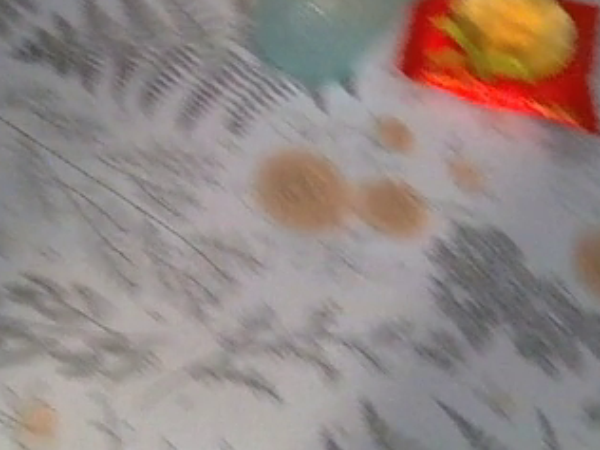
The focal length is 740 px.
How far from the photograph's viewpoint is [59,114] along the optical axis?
0.302m

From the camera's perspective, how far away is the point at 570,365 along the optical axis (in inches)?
12.22

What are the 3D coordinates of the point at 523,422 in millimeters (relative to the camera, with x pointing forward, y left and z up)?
(293, -86, -76)

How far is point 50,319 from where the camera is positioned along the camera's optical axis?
261mm

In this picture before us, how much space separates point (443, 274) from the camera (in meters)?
0.315

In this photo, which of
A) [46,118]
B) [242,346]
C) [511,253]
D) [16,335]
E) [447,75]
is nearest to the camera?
[16,335]

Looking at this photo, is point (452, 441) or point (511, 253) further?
point (511, 253)

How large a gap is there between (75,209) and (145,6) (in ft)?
0.372

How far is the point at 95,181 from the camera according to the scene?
0.292 m

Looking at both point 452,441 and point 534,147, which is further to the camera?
point 534,147

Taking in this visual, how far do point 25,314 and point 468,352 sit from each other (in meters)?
0.171

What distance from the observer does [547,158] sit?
362 millimetres

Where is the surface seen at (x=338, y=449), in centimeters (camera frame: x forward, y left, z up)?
(26.8, -1.4, -8.0)

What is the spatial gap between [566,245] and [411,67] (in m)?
0.108

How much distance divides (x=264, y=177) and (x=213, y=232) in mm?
36

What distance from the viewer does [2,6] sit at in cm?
32.0

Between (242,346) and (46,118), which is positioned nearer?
(242,346)

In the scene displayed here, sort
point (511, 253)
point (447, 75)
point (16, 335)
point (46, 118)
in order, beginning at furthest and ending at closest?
1. point (447, 75)
2. point (511, 253)
3. point (46, 118)
4. point (16, 335)

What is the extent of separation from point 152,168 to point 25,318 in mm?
80

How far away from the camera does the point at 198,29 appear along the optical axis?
13.52 inches

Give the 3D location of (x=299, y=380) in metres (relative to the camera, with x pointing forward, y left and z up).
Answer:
(0.276, 0.001, -0.058)

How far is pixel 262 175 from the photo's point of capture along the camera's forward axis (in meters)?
0.314

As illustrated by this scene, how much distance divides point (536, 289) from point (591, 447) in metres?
0.066
